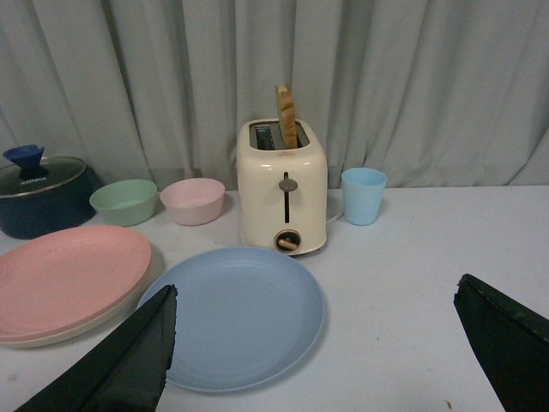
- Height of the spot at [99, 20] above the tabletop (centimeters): 33.0
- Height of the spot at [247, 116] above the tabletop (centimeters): 16.7
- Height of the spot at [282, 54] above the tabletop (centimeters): 27.1
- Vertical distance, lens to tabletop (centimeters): 33.5
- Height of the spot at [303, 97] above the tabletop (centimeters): 20.2
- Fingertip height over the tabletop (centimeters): 26.5
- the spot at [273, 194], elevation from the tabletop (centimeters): 11.9
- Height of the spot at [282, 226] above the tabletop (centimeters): 6.8
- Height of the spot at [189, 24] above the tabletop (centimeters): 32.0
